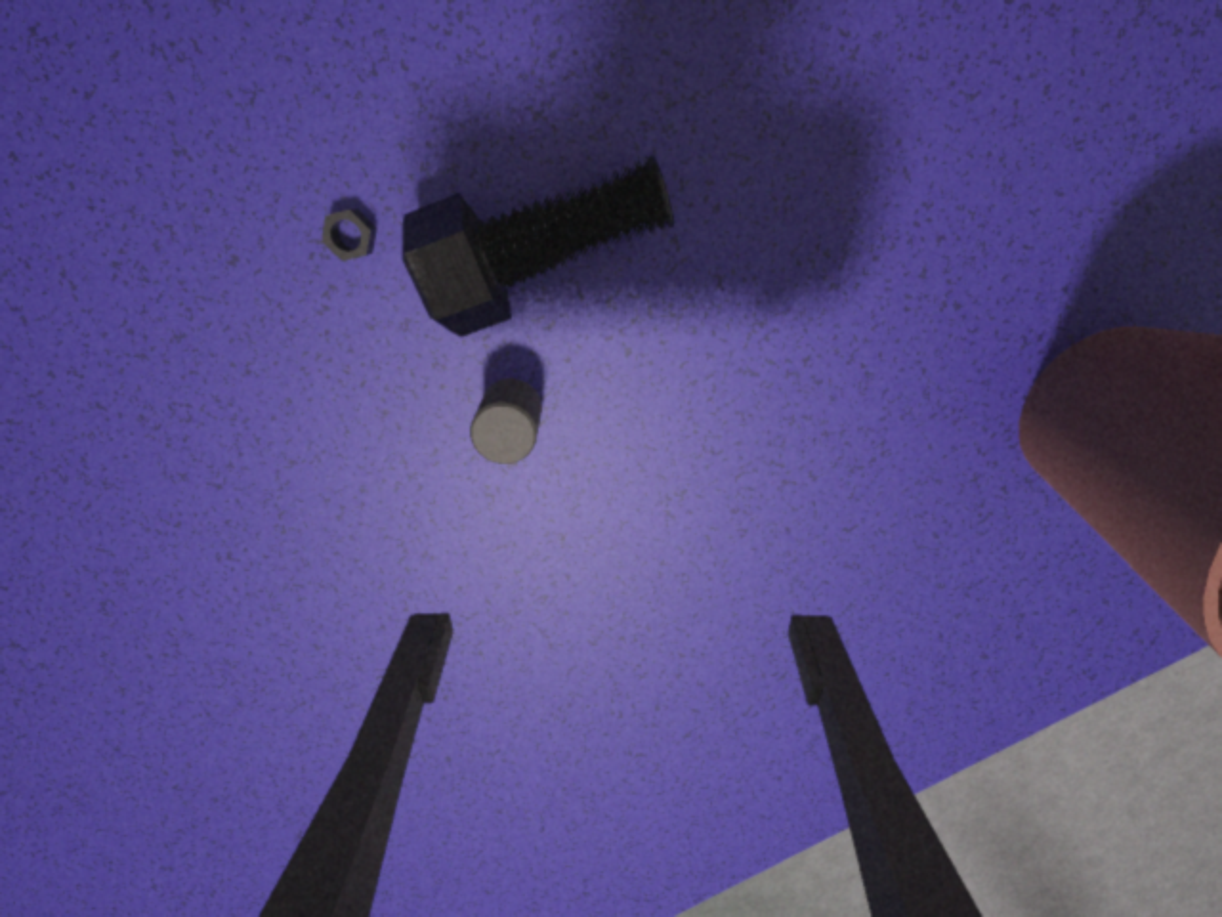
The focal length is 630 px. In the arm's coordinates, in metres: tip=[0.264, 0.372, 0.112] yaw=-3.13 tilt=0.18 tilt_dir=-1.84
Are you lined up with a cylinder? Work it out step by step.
Cylinder: at (506, 421)
Where the gripper would land: (606, 444)
Error right in the image ≈ -0.030 m
Error up in the image ≈ 0.019 m
Image right, in the arm's axes = (cos(yaw), sin(yaw)) = (cos(-3.13), sin(-3.13)) = (-1.000, -0.012)
Image up, in the arm's axes = (-sin(yaw), cos(yaw)) = (0.012, -1.000)
Move = error right × image right + error up × image up = -0.030 × (-1.000, -0.012) + 0.019 × (0.012, -1.000) = (0.030, -0.019) m
New position = tip + move = (0.264, 0.372) + (0.030, -0.019) = (0.294, 0.353) m
Distance to move = √(0.030² + (-0.019)²) = 0.036 m
Lined up (within 0.02 m)? 0.036 ≥ 0.02, so no
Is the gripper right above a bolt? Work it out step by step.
Bolt: at (520, 245)
Where the gripper would land: (606, 444)
Error right in the image ≈ -0.023 m
Error up in the image ≈ 0.068 m
Image right, in the arm's axes = (cos(yaw), sin(yaw)) = (cos(-3.13), sin(-3.13)) = (-1.000, -0.012)
Image up, in the arm's axes = (-sin(yaw), cos(yaw)) = (0.012, -1.000)
Move = error right × image right + error up × image up = -0.023 × (-1.000, -0.012) + 0.068 × (0.012, -1.000) = (0.024, -0.068) m
New position = tip + move = (0.264, 0.372) + (0.024, -0.068) = (0.288, 0.304) m
Distance to move = √(0.024² + (-0.068)²) = 0.072 m
Lined up (within 0.02 m)? 0.072 ≥ 0.02, so no
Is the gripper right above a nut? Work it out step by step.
Nut: at (335, 239)
Where the gripper would land: (606, 444)
Error right in the image ≈ -0.078 m
Error up in the image ≈ 0.069 m
Image right, in the arm's axes = (cos(yaw), sin(yaw)) = (cos(-3.13), sin(-3.13)) = (-1.000, -0.012)
Image up, in the arm's axes = (-sin(yaw), cos(yaw)) = (0.012, -1.000)
Move = error right × image right + error up × image up = -0.078 × (-1.000, -0.012) + 0.069 × (0.012, -1.000) = (0.079, -0.068) m
New position = tip + move = (0.264, 0.372) + (0.079, -0.068) = (0.343, 0.304) m
Distance to move = √(0.079² + (-0.068)²) = 0.104 m
Lined up (within 0.02 m)? 0.104 ≥ 0.02, so no
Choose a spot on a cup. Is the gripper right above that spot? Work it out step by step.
Cup: at (1140, 455)
Where the gripper would land: (606, 444)
Error right in the image ≈ 0.136 m
Error up in the image ≈ 0.019 m
Image right, in the arm's axes = (cos(yaw), sin(yaw)) = (cos(-3.13), sin(-3.13)) = (-1.000, -0.012)
Image up, in the arm's axes = (-sin(yaw), cos(yaw)) = (0.012, -1.000)
Move = error right × image right + error up × image up = 0.136 × (-1.000, -0.012) + 0.019 × (0.012, -1.000) = (-0.136, -0.021) m
New position = tip + move = (0.264, 0.372) + (-0.136, -0.021) = (0.128, 0.351) m
Distance to move = √((-0.136)² + (-0.021)²) = 0.138 m
Lined up (within 0.02 m)? 0.138 ≥ 0.02, so no
